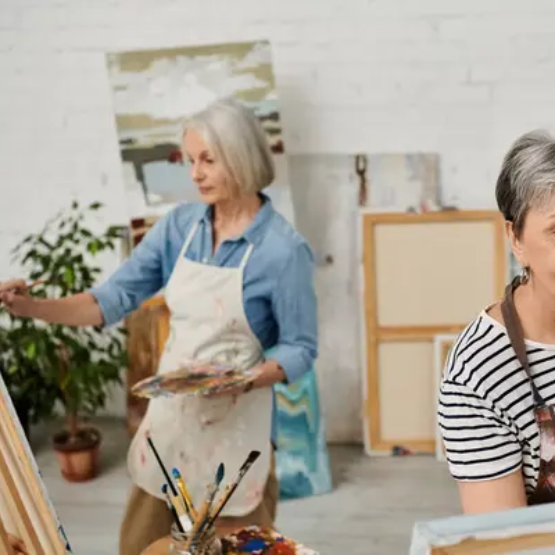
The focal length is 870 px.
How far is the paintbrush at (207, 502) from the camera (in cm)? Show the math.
Edge pixels: (222, 463), (190, 549)
Actual size across the line of sight ≈ 18.7 cm
Size in the image = sqrt((222 - 190)^2 + (549 - 463)^2) = 92 px
Distance from the camera = focal length * actual size / size in the image = 870 * 18.7 / 92 = 176.8 cm
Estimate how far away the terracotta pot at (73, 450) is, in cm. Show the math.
Edge pixels: (79, 426), (79, 482)
Actual size across the line of sight ≈ 24.5 cm
Size in the image = 482 - 426 = 56 px
Distance from the camera = focal length * actual size / size in the image = 870 * 24.5 / 56 = 380.6 cm
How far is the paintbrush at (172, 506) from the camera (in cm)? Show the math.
Edge pixels: (164, 484), (181, 533)
Actual size across the line of sight ≈ 10.9 cm
Size in the image = sqrt((181 - 164)^2 + (533 - 484)^2) = 52 px
Distance from the camera = focal length * actual size / size in the image = 870 * 10.9 / 52 = 182.4 cm
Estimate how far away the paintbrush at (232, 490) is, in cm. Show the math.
Edge pixels: (258, 450), (208, 523)
Actual size across the line of sight ≈ 18.8 cm
Size in the image = sqrt((258 - 208)^2 + (523 - 450)^2) = 88 px
Distance from the camera = focal length * actual size / size in the image = 870 * 18.8 / 88 = 185.9 cm
